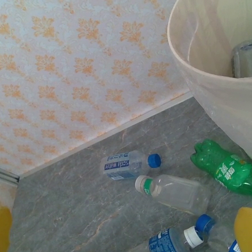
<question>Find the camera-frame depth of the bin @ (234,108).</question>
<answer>It's 21.3 centimeters away.</answer>
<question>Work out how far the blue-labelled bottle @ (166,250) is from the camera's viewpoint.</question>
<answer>I'd say 38.0 centimeters.</answer>
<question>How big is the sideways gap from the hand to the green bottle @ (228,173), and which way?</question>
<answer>For the green bottle @ (228,173): 18.3 centimeters right.</answer>
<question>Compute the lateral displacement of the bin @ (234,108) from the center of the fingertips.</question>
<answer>About 10.7 centimeters right, I think.</answer>
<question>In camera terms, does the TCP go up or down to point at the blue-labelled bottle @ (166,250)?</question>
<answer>Down, as the camera sees it.</answer>
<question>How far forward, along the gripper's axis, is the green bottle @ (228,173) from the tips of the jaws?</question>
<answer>Looks like 24.6 centimeters.</answer>
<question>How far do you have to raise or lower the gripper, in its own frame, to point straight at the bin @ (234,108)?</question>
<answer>Approximately 0.2 centimeters up.</answer>
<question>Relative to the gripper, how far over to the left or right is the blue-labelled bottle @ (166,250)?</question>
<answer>My estimate is 7.4 centimeters right.</answer>
